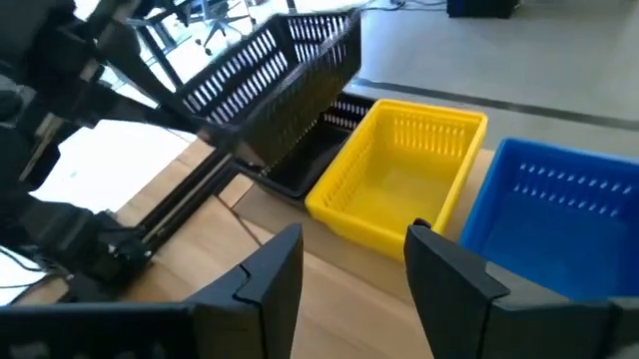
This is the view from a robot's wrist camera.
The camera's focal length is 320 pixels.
**Question:** Relative to point (188, 120), how far back does point (333, 297) sit, in cm?
**Answer:** 17.2 centimetres.

**Question:** How much distance lies between point (188, 120) and point (573, 120), point to point, in cm?
**Answer:** 195.5 centimetres.

**Question:** Point (532, 245) nearer to the lens than point (550, 28)?
**Answer:** Yes.

**Question:** Estimate how far from the lens point (137, 190) is. Report lengths in cm.
**Answer:** 71.5 centimetres.

